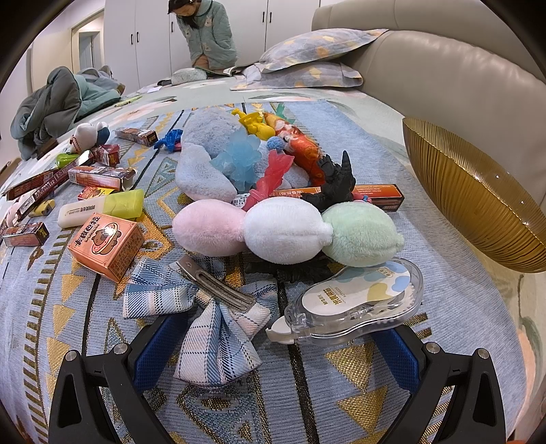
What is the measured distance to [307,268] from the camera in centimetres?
11.9

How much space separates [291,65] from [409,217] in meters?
0.68

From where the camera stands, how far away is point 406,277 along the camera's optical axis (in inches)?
3.46

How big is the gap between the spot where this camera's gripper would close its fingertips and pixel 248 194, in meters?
0.07

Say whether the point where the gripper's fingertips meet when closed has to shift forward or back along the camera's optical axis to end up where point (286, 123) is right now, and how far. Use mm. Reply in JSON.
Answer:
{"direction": "forward", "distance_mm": 46}

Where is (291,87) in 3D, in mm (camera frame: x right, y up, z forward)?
(54, 515, 567)

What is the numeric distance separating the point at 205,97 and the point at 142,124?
8.41 inches

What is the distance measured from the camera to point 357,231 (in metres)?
0.08

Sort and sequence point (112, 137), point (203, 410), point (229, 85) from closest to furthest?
point (203, 410) → point (112, 137) → point (229, 85)

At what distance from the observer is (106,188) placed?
0.17m

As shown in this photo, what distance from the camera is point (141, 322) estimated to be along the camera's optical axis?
3.71 inches

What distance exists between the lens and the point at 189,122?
167 mm

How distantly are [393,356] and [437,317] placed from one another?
6.0cm

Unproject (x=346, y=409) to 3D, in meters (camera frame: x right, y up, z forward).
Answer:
(0.034, -0.079, 0.072)

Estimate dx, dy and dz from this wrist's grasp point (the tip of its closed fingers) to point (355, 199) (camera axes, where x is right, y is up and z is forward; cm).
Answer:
(5.7, 6.7, 1.4)

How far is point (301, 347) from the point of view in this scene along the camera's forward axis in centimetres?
9.4

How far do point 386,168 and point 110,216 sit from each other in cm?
28.1

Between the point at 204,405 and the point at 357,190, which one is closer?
the point at 204,405

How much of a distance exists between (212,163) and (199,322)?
10.3cm

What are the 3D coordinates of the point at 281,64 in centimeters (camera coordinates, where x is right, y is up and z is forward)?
(2.0, 59.1, 51.7)

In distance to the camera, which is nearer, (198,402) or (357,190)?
(198,402)

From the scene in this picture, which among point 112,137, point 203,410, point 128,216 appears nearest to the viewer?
point 203,410

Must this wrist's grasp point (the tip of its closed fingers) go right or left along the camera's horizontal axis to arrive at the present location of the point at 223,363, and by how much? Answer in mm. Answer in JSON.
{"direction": "left", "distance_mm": 23}

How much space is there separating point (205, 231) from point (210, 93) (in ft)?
2.00

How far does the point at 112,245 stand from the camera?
10.6 centimetres

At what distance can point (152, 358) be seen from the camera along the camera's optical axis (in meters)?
0.07

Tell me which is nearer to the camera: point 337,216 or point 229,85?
point 337,216
